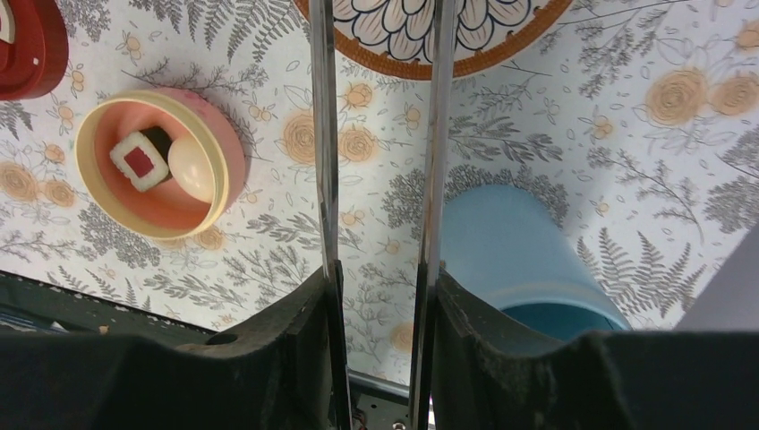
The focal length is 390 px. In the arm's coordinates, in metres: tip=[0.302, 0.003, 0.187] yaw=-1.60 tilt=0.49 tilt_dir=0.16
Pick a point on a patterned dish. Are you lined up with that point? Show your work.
Patterned dish: pixel (383, 27)
Going straight down, the gripper lands at: (405, 155)
Offset right in the image ≈ -0.016 m
Offset up in the image ≈ 0.094 m
Image right, in the arm's axes = (cos(yaw), sin(yaw)) = (cos(-1.60), sin(-1.60)) = (-0.029, -1.000)
Image up, in the arm's axes = (-sin(yaw), cos(yaw)) = (1.000, -0.029)
Move = offset right * image right + offset up * image up = -0.016 * (-0.029, -1.000) + 0.094 * (1.000, -0.029) = (0.094, 0.013) m
New position = tip + move = (0.302, 0.003) + (0.094, 0.013) = (0.396, 0.016) m
Distance to move = sqrt(0.094^2 + 0.013^2) = 0.095 m
Lined up (within 0.02 m)? 0.095 >= 0.02, so no
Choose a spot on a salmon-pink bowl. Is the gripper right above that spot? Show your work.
Salmon-pink bowl: pixel (162, 214)
Going straight down, the gripper lands at: (405, 155)
Offset right in the image ≈ -0.203 m
Offset up in the image ≈ -0.047 m
Image right, in the arm's axes = (cos(yaw), sin(yaw)) = (cos(-1.60), sin(-1.60)) = (-0.029, -1.000)
Image up, in the arm's axes = (-sin(yaw), cos(yaw)) = (1.000, -0.029)
Move = offset right * image right + offset up * image up = -0.203 * (-0.029, -1.000) + (-0.047) * (1.000, -0.029) = (-0.041, 0.204) m
New position = tip + move = (0.302, 0.003) + (-0.041, 0.204) = (0.261, 0.207) m
Distance to move = sqrt((-0.041)^2 + 0.204^2) = 0.208 m
Lined up (within 0.02 m)? 0.208 >= 0.02, so no
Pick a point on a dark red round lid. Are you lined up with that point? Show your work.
Dark red round lid: pixel (32, 27)
Going straight down, the gripper lands at: (405, 155)
Offset right in the image ≈ -0.278 m
Offset up in the image ≈ 0.097 m
Image right, in the arm's axes = (cos(yaw), sin(yaw)) = (cos(-1.60), sin(-1.60)) = (-0.029, -1.000)
Image up, in the arm's axes = (-sin(yaw), cos(yaw)) = (1.000, -0.029)
Move = offset right * image right + offset up * image up = -0.278 * (-0.029, -1.000) + 0.097 * (1.000, -0.029) = (0.105, 0.275) m
New position = tip + move = (0.302, 0.003) + (0.105, 0.275) = (0.407, 0.278) m
Distance to move = sqrt(0.105^2 + 0.275^2) = 0.294 m
Lined up (within 0.02 m)? 0.294 >= 0.02, so no
